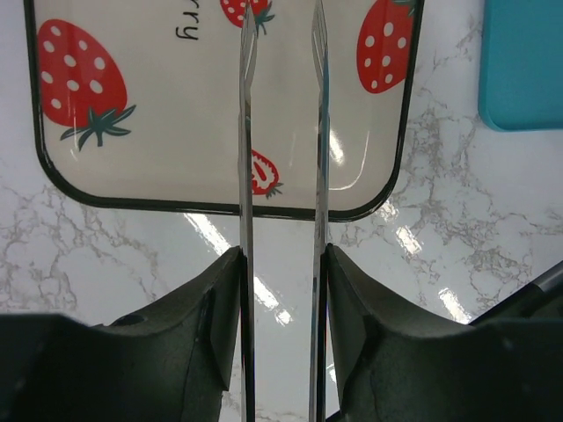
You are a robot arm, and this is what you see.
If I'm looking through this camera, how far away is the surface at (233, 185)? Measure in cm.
27 cm.
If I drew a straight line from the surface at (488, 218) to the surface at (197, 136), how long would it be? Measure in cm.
25 cm.
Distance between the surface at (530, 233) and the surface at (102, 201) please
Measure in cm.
36 cm.
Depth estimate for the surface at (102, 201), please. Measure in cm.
25 cm.
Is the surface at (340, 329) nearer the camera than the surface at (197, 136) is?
Yes.
